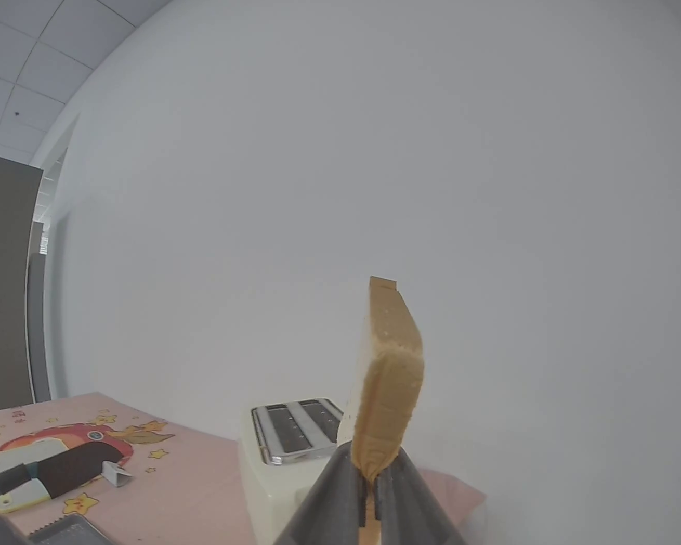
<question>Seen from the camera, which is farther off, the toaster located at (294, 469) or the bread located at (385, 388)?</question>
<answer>The toaster.</answer>
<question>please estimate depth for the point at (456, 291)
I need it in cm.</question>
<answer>38 centimeters.</answer>
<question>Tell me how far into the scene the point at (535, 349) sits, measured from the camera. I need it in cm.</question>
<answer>32 centimeters.</answer>
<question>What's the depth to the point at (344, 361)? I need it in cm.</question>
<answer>43 centimeters.</answer>
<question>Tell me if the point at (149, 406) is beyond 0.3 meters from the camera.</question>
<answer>Yes.</answer>
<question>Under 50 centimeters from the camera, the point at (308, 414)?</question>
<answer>Yes.</answer>
